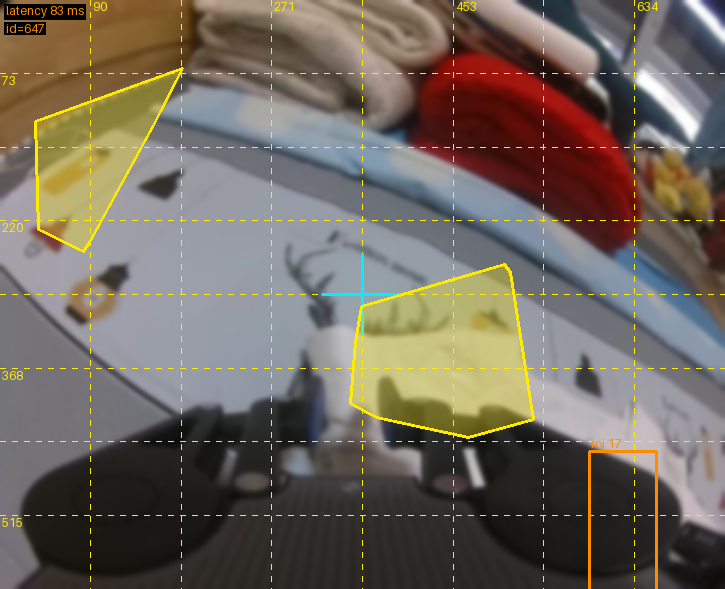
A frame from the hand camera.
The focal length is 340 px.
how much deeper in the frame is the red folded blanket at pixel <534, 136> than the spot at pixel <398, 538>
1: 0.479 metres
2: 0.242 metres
1
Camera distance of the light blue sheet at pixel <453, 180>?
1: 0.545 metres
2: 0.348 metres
1
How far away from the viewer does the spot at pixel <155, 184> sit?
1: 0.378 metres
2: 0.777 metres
1
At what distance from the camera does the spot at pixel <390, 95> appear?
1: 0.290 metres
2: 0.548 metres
2
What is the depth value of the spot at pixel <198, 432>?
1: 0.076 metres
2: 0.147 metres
1
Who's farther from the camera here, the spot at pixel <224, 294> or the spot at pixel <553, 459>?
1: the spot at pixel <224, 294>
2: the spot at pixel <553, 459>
1
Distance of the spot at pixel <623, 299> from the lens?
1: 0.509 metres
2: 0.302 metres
1
